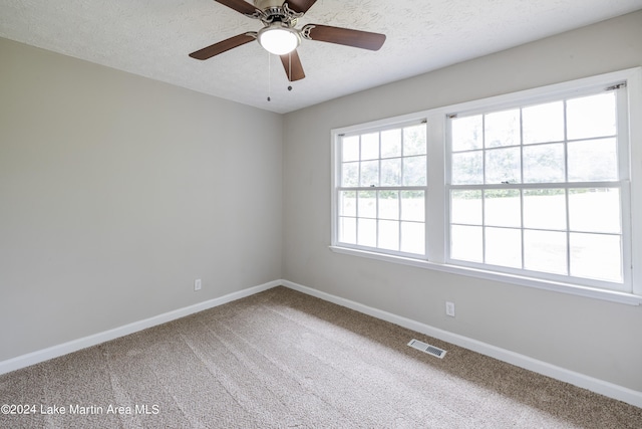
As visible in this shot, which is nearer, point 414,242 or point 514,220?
point 514,220

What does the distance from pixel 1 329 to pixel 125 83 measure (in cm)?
223

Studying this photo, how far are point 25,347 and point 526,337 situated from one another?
390 cm

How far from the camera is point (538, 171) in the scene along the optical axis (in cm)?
213

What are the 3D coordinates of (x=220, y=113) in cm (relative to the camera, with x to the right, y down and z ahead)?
(-121, -122, 330)

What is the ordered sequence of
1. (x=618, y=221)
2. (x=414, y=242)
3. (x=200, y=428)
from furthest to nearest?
(x=414, y=242), (x=618, y=221), (x=200, y=428)

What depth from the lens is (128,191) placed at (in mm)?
2654

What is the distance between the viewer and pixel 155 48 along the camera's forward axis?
2199 millimetres

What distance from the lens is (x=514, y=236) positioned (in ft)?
7.37

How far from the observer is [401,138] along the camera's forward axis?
2.89 meters

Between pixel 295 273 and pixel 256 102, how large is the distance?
7.67 ft

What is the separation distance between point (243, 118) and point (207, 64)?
108cm

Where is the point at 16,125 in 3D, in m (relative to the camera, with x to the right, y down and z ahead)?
(-2.32, -0.68, 2.10)

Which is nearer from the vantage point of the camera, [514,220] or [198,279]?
[514,220]

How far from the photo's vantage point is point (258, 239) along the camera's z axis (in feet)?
12.4

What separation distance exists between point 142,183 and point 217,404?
2127mm

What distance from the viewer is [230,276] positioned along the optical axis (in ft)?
11.4

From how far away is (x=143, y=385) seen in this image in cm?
193

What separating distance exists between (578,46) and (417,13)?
120 centimetres

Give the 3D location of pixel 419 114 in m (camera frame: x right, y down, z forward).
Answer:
(0.96, -0.97, 2.66)

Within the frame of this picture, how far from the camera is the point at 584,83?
1.90m

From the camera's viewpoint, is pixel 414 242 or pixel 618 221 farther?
pixel 414 242

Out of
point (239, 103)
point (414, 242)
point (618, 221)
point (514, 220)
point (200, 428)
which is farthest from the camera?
point (239, 103)
